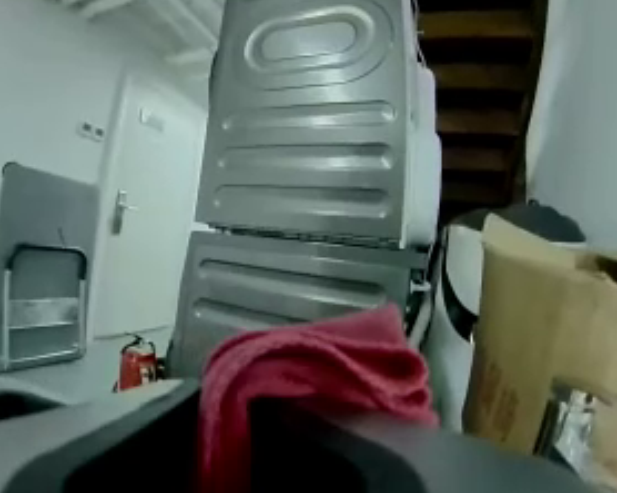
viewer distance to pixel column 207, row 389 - 0.3 ft
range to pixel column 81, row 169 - 5.9 ft
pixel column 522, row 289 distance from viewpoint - 1.7 ft
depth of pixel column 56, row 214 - 4.9 ft
